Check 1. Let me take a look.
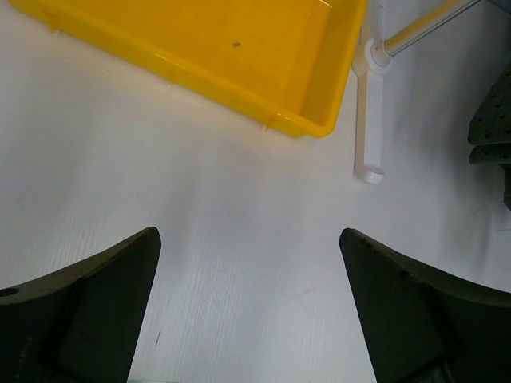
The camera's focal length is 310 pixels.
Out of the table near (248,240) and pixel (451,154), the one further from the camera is pixel (451,154).
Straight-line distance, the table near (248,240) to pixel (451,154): 37.1 cm.
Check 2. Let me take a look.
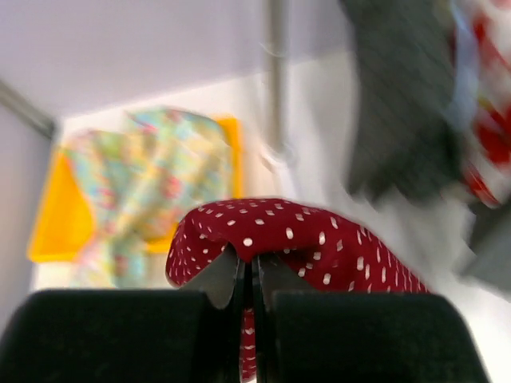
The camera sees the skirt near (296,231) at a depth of 11.9 cm.
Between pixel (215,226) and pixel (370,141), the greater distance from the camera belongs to pixel (370,141).
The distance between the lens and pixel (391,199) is 52.9 cm.
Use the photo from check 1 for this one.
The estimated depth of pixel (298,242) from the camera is 38.6 cm.
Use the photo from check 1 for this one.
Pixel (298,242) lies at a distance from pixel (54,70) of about 33.1 cm.
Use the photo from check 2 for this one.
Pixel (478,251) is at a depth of 31.9 cm.
